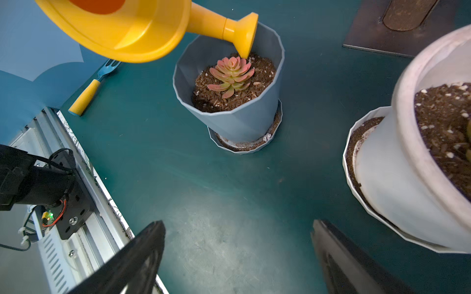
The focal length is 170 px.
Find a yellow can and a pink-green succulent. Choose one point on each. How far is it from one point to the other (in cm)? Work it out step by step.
Yellow can: pixel (122, 33), depth ≈ 12.2 cm
Pink-green succulent: pixel (231, 74), depth ≈ 22.5 cm
Difference across the image ≈ 7.9 cm
Depth difference = 22.5 − 12.2 = 10.3 cm
Total distance = √(difference across the image² + depth difference²) = √(7.9² + 10.3²) = 13.0 cm
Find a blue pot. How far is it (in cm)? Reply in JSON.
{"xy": [237, 124], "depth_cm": 20.3}
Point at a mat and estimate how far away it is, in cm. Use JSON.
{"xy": [203, 177], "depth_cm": 28.9}
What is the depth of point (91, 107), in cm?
44.1
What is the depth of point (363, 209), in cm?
21.8
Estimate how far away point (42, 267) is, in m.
0.297
